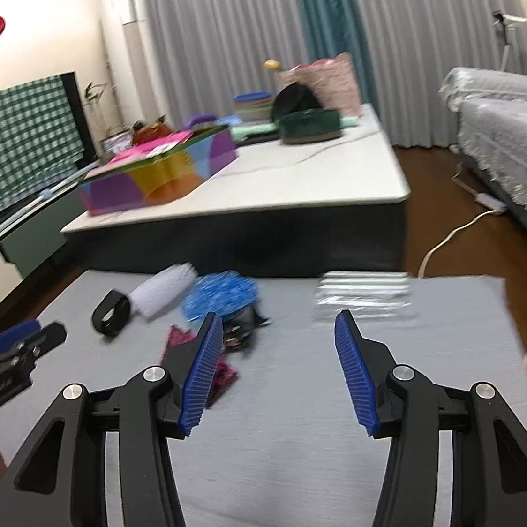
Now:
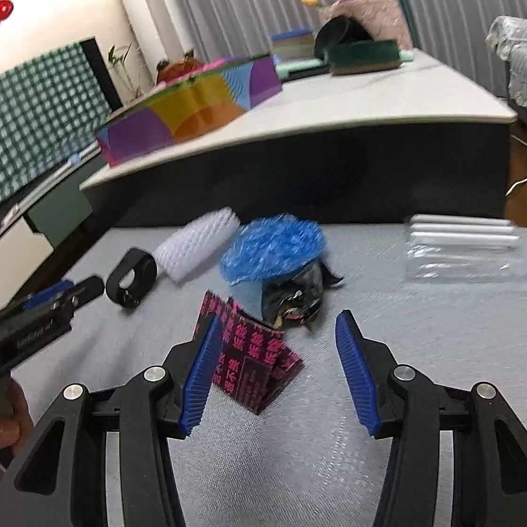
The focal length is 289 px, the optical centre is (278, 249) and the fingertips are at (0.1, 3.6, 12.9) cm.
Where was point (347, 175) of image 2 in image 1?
[276, 242]
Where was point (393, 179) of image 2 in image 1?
[310, 246]
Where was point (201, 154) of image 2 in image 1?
[168, 219]
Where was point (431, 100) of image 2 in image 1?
[356, 178]
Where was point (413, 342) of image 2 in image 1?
[318, 364]
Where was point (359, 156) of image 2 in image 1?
[285, 229]
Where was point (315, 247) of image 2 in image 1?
[250, 295]
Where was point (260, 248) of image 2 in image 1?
[211, 296]
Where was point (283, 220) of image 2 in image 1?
[228, 275]
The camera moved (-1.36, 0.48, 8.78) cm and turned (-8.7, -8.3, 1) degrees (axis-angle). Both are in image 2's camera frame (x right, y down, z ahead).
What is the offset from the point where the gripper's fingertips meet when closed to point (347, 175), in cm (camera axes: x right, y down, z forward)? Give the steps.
In image 1: (276, 242)
Lens distortion: too large to triangulate
Depth by eye ≈ 23.0 cm
Right of the camera ≈ 5.8 cm
Down from the camera ≈ -6.2 cm
From the fingertips = (right, down, depth) - fingertips = (5.8, -6.2, 23.0) - (0.1, 3.6, 12.9) = (5.7, -9.8, 10.1) cm
Would closing now pinch that exact spot? no
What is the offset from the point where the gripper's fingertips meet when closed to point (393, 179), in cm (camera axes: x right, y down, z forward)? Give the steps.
In image 1: (310, 246)
Lens distortion: too large to triangulate
Depth by eye ≈ 21.6 cm
Right of the camera ≈ 9.4 cm
Down from the camera ≈ -5.7 cm
From the fingertips = (right, down, depth) - fingertips = (9.4, -5.7, 21.6) - (0.1, 3.6, 12.9) = (9.3, -9.3, 8.7) cm
Would closing now pinch that exact spot? no
